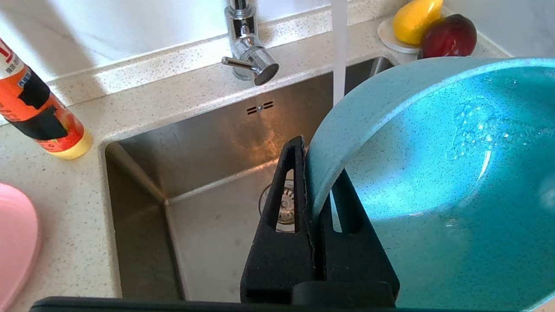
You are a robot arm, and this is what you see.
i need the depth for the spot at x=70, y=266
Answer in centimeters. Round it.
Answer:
32 centimeters
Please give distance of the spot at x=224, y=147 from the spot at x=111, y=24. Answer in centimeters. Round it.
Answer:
26 centimeters
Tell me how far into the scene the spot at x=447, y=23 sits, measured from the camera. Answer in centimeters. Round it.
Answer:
41 centimeters
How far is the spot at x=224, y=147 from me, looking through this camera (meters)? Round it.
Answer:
0.54 meters
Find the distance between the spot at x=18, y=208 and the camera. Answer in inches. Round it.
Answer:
14 inches
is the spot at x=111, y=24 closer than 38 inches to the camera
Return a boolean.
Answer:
true
